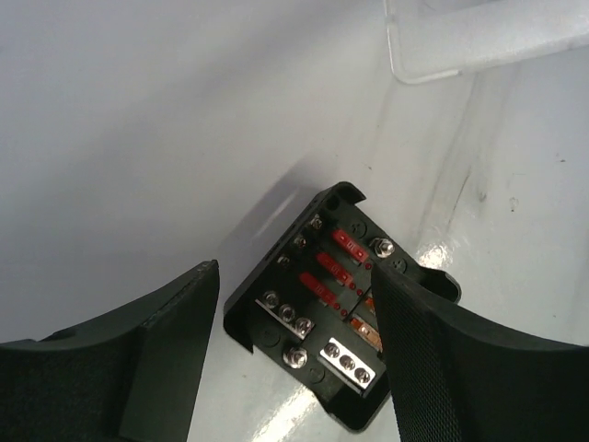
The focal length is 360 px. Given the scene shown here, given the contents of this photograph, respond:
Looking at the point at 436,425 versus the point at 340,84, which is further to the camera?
the point at 340,84

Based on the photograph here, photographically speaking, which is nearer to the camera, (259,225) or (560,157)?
(259,225)

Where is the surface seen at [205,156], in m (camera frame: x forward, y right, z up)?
(0.187, -0.046, 0.035)

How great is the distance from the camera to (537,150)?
0.746 ft

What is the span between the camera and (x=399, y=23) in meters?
0.21

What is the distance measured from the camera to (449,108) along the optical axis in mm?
215

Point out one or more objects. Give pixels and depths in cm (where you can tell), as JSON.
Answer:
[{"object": "clear lid", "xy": [488, 38]}, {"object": "fuse box", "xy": [322, 313], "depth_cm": 16.7}]

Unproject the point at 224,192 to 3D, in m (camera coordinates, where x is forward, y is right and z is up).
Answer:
(0.188, -0.037, 0.016)

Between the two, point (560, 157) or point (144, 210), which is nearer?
point (144, 210)

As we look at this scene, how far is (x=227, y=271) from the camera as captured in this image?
188 mm

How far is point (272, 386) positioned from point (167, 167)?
0.418 ft

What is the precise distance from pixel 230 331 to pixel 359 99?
142 millimetres

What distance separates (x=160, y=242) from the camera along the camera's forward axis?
0.18 metres

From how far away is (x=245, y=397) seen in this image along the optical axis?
188mm

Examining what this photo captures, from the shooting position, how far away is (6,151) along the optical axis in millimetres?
170

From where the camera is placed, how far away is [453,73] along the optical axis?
21.7cm

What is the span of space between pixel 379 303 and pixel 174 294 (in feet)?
0.25
